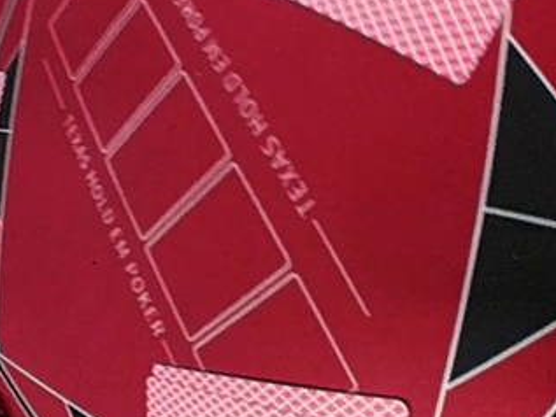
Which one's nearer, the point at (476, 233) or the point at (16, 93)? point at (476, 233)
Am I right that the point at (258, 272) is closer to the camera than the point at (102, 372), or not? Yep.
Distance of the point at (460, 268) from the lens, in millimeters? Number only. 132
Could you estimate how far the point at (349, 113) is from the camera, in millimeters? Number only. 150
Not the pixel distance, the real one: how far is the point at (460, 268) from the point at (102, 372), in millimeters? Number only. 136
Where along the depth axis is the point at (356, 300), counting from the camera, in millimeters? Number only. 147
